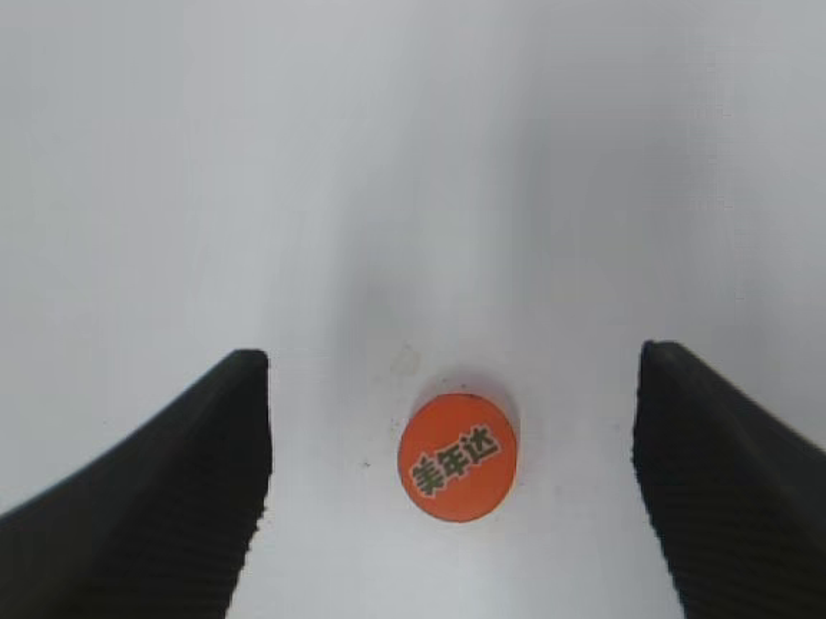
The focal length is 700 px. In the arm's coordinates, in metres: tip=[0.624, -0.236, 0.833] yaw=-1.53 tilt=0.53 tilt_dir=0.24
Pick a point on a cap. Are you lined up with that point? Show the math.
Cap: at (456, 456)
Going straight down, the gripper lands at: (475, 374)
Offset right in the image ≈ -0.004 m
Offset up in the image ≈ -0.017 m
Image right, in the arm's axes = (cos(yaw), sin(yaw)) = (cos(-1.53), sin(-1.53)) = (0.041, -0.999)
Image up, in the arm's axes = (-sin(yaw), cos(yaw)) = (0.999, 0.041)
Move = offset right × image right + offset up × image up = -0.004 × (0.041, -0.999) + (-0.017) × (0.999, 0.041) = (-0.017, 0.003) m
New position = tip + move = (0.624, -0.236) + (-0.017, 0.003) = (0.607, -0.233) m
Distance to move = √((-0.017)² + 0.003²) = 0.017 m
Lined up (within 0.02 m)? 0.017 < 0.02, so yes
